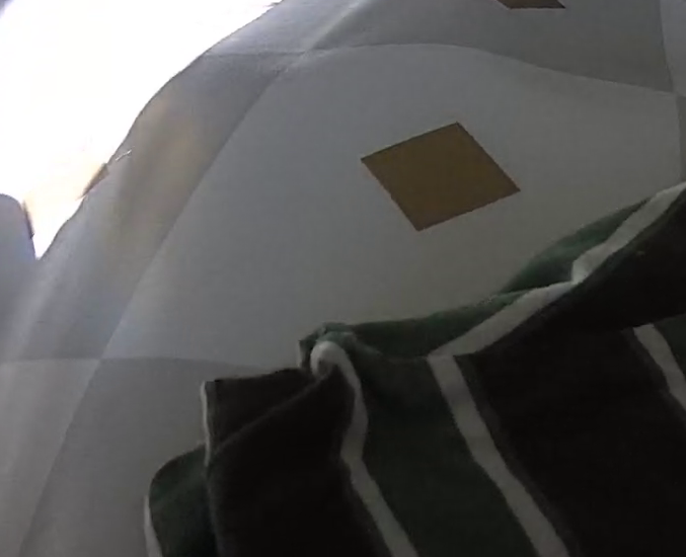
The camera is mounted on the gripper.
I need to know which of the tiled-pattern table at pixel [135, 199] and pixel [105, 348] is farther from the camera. the tiled-pattern table at pixel [135, 199]
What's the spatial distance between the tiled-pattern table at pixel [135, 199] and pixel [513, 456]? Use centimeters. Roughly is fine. 19 centimeters
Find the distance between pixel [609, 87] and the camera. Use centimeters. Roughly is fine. 30 centimeters
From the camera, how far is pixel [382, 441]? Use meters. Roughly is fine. 0.15 meters
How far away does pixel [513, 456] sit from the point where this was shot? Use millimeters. 149 millimeters
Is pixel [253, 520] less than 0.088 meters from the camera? no
